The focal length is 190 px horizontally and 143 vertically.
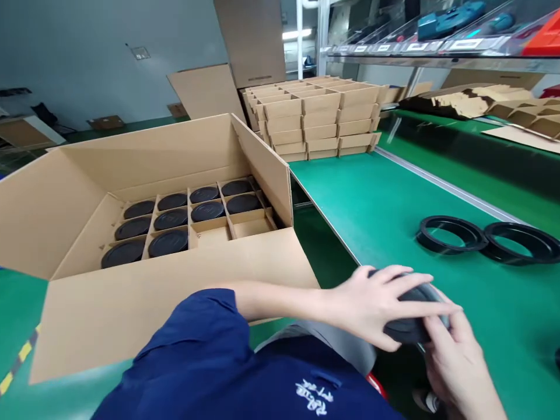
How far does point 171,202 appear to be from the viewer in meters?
0.744

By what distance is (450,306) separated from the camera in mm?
256

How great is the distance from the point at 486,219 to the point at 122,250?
1041 mm

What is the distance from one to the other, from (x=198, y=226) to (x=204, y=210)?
0.086 meters

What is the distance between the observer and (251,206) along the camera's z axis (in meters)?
0.691

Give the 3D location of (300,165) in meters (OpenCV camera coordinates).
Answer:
(0.089, -0.263, 0.826)

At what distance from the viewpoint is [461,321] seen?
250 millimetres

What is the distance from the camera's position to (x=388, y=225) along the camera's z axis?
20.97 inches

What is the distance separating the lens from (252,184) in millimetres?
764

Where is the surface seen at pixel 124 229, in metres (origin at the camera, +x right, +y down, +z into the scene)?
(-0.544, 0.092, 0.632)

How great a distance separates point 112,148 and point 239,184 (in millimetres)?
447

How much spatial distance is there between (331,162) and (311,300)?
0.734 metres

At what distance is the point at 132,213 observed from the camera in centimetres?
72.5

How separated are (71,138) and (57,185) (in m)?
6.823

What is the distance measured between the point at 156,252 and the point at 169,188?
0.399m

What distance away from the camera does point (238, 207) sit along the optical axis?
0.687 metres

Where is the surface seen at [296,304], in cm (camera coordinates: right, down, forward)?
(2.3, 18.1, 27.1)

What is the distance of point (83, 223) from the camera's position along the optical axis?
659mm
